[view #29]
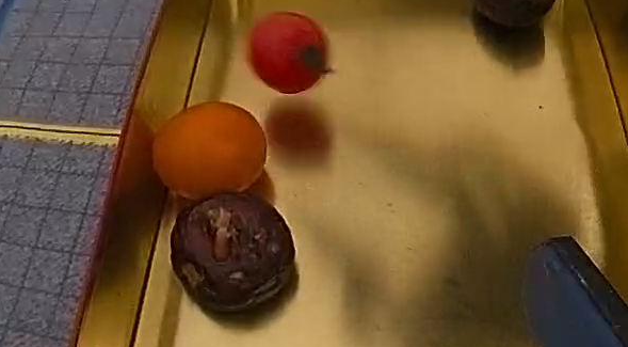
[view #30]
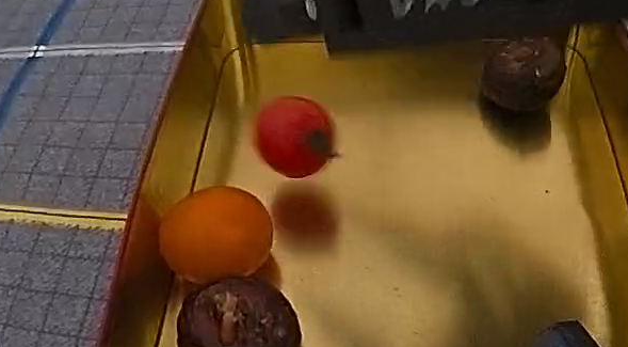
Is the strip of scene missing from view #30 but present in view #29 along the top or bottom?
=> Bottom
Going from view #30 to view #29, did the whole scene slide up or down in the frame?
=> Up
